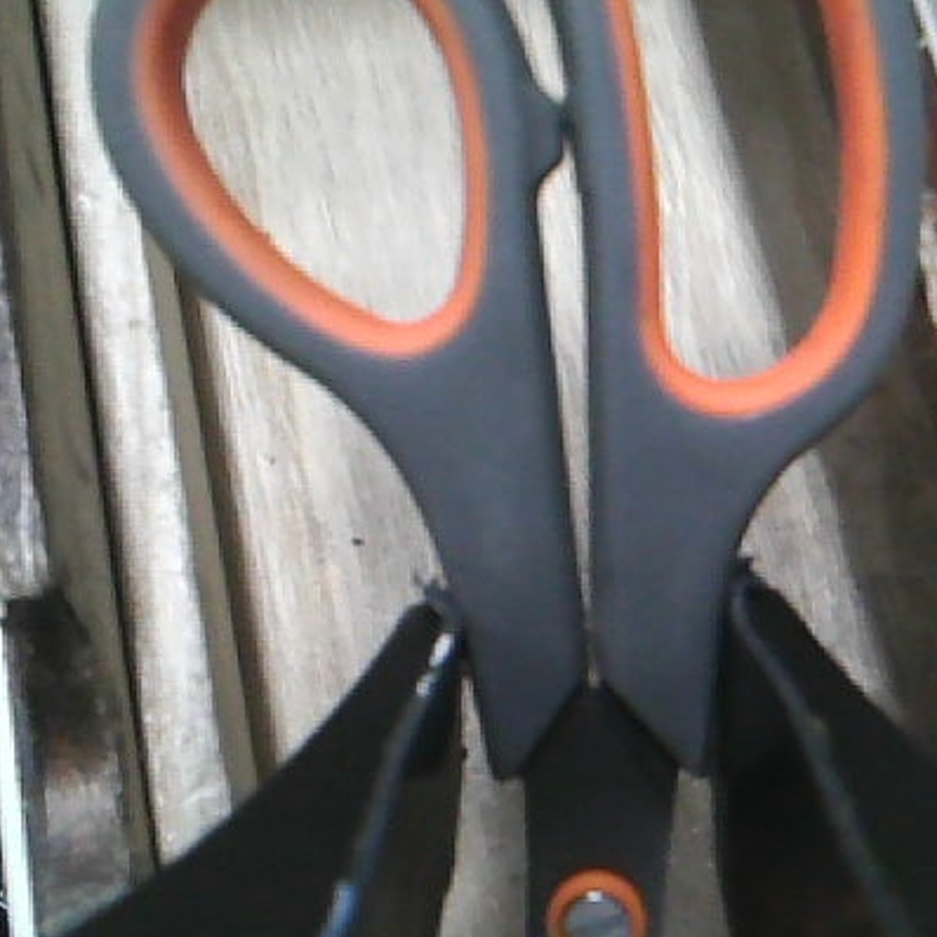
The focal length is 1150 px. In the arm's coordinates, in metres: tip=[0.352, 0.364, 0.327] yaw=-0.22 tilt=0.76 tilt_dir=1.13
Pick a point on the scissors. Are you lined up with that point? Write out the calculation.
Scissors: at (512, 514)
Spot straight below the gripper: (592, 684)
Offset right in the picture ≈ -0.011 m
Offset up in the picture ≈ 0.013 m
Picture right, in the arm's axes = (cos(yaw), sin(yaw)) = (cos(-0.22), sin(-0.22)) = (0.976, -0.218)
Picture up, in the arm's axes = (-sin(yaw), cos(yaw)) = (0.218, 0.976)
Move = offset right × picture right + offset up × picture up = -0.011 × (0.976, -0.218) + 0.013 × (0.218, 0.976) = (-0.008, 0.015) m
New position = tip + move = (0.352, 0.364) + (-0.008, 0.015) = (0.344, 0.379) m
Length of the move = √((-0.008)² + 0.015²) = 0.017 m
Lined up (within 0.02 m)? 0.017 < 0.02, so yes
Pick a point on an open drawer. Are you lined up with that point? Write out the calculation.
Open drawer: at (330, 140)
Spot straight below the gripper: (592, 684)
Offset right in the picture ≈ -0.031 m
Offset up in the picture ≈ 0.109 m
Picture right, in the arm's axes = (cos(yaw), sin(yaw)) = (cos(-0.22), sin(-0.22)) = (0.976, -0.218)
Picture up, in the arm's axes = (-sin(yaw), cos(yaw)) = (0.218, 0.976)
Move = offset right × picture right + offset up × picture up = -0.031 × (0.976, -0.218) + 0.109 × (0.218, 0.976) = (-0.006, 0.113) m
New position = tip + move = (0.352, 0.364) + (-0.006, 0.113) = (0.346, 0.477) m
Length of the move = √((-0.006)² + 0.113²) = 0.113 m
Lined up (within 0.02 m)? 0.113 ≥ 0.02, so no
